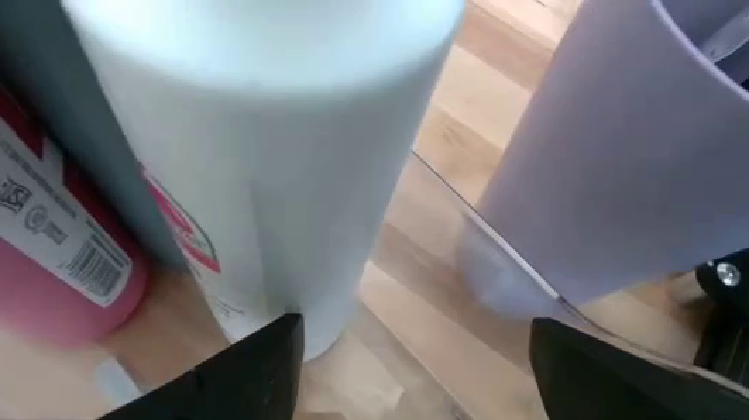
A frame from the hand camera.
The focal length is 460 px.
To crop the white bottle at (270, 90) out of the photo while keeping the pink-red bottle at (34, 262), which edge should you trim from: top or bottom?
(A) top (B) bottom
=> (A)
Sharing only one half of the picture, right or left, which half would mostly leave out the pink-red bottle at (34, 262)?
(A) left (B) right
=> (B)
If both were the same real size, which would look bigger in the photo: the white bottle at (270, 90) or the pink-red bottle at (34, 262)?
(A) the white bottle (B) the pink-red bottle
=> (A)
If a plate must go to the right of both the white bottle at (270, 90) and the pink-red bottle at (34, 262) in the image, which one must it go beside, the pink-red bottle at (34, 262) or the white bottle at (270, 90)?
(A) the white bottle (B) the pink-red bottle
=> (A)
